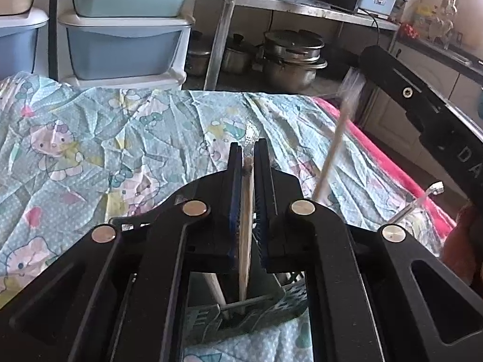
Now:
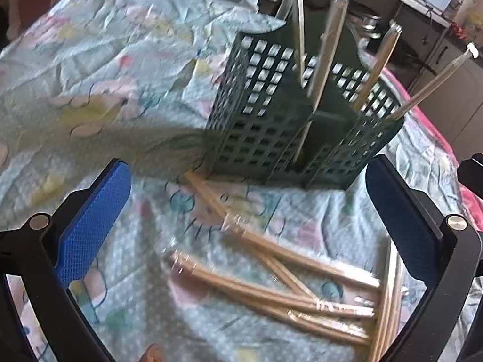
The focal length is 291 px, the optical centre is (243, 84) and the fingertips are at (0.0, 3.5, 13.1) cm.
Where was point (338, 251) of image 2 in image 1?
out of view
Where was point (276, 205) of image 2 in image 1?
out of view
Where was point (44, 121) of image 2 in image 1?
out of view
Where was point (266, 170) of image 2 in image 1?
[198, 332]
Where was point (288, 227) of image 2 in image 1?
out of view
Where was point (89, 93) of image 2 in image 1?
[6, 271]
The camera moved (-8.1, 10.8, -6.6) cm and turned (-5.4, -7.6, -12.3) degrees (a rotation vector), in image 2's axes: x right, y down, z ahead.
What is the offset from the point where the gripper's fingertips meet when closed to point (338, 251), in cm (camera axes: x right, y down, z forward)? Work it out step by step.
Match in image 1: out of view, so can't triangulate
Estimated depth ≈ 23.6 cm
Right of the camera ≈ 9.2 cm
Down from the camera ≈ 16.2 cm
From the fingertips = (right, down, depth) - fingertips = (9.2, 16.2, 23.6) - (0.0, 3.5, 13.1) = (9.2, 12.7, 10.5) cm
If I closed now, would that point be between the fingertips? no
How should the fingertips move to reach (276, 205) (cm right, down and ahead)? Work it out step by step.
Match in image 1: out of view, so can't triangulate
Estimated depth ≈ 26.2 cm
Right of the camera ≈ 3.2 cm
Down from the camera ≈ 11.7 cm
From the fingertips = (right, down, depth) - fingertips = (3.2, 11.7, 26.2) - (0.0, 3.5, 13.1) = (3.2, 8.2, 13.1) cm
If I closed now, would that point be between the fingertips? no
